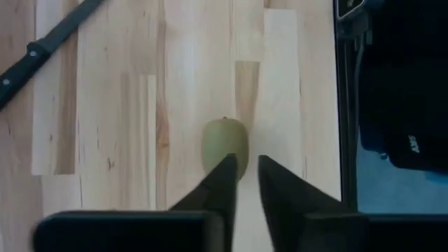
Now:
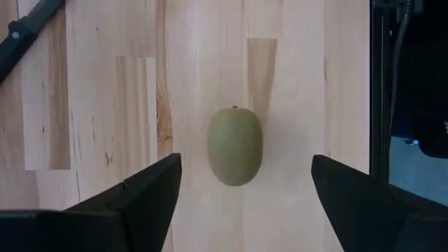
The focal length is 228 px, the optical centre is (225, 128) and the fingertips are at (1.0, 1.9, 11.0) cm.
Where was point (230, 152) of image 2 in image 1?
[221, 155]
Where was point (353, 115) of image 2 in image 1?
[324, 126]
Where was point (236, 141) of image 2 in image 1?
[226, 146]
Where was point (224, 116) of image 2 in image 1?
[215, 125]
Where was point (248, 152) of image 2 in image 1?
[236, 155]
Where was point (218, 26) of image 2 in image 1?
[210, 50]
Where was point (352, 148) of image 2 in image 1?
[324, 154]
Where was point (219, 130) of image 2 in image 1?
[212, 137]
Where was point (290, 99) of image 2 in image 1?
[271, 111]
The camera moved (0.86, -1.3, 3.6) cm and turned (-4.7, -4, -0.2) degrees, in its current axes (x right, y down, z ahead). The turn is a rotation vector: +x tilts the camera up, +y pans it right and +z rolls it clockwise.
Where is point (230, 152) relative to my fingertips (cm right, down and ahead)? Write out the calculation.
Same point in image 1: (221, 155)
Lens distortion: small
Corrected for the turn = (221, 155) rotated by (4.7, 4, 0.2) degrees = (237, 136)
Disparity in y = 136 - 152 = -16 px
Pixels from centre = 136 - 128 = 8 px
Depth = (focal length * move down - pixels from centre * move ahead) / disparity = (228 * (-1.3) - 8 * 3.6) / (-16) = (-296.4 - 28.8) / (-16) = -325.2 / (-16) = 20.3 cm
Right of the camera = (x - centre x) * depth / focal length = (230 - 225) * 20.3 / 228 = 0.4 cm
Down from the camera = (y - centre y) * depth / focal length = (152 - 128) * 20.3 / 228 = 2.1 cm
From the fingertips = (right, down, depth) - fingertips = (0.4, 2.1, 20.3) - (1.0, 1.9, 11.0) = (-0.6, 0.2, 9.3) cm
Between the fingers? no
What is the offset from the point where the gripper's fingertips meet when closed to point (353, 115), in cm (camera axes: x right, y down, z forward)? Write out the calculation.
Same point in image 1: (324, 126)
Lens distortion: small
Corrected for the turn = (324, 126) rotated by (4.7, 4, 0.2) degrees = (344, 107)
Disparity in x = 344 - 353 = -9 px, too small to triangulate
Depth by eye: about 26.1 cm
Right of the camera = (x - centre x) * depth / focal length = (353 - 225) * 26.1 / 228 = 14.7 cm
Down from the camera = (y - centre y) * depth / focal length = (115 - 128) * 26.1 / 228 = -1.5 cm
From the fingertips = (right, down, depth) - fingertips = (14.7, -1.5, 26.1) - (1.0, 1.9, 11.0) = (13.7, -3.4, 15.1) cm
Between the fingers? no
